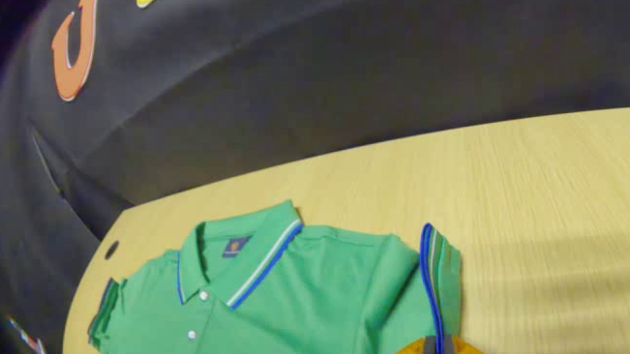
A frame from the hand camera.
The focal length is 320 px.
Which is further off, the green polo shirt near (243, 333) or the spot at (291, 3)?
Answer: spot at (291, 3)
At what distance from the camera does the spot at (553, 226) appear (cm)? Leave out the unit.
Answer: 15.5
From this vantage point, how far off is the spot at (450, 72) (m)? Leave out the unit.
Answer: 0.272
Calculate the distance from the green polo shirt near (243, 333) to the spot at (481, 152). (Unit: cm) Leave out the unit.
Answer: 27.2
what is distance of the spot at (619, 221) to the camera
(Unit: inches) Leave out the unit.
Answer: 5.0
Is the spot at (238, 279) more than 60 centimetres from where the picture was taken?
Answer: No
